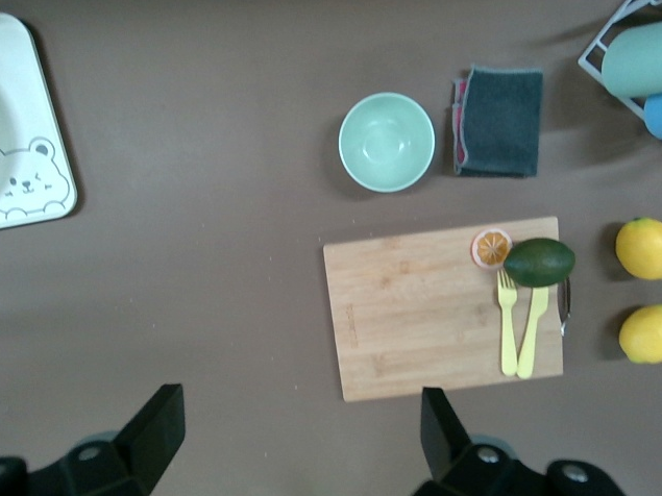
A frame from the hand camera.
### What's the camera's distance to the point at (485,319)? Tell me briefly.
The camera is separated from the point at (485,319) by 22.8 in.

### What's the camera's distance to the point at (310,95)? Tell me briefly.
The camera is separated from the point at (310,95) by 21.6 in.

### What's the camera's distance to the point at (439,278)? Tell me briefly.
The camera is separated from the point at (439,278) by 22.4 in.

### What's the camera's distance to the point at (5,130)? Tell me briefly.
The camera is separated from the point at (5,130) by 21.9 in.

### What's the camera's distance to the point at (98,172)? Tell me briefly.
The camera is separated from the point at (98,172) by 22.3 in.

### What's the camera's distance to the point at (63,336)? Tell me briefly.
The camera is separated from the point at (63,336) by 23.7 in.

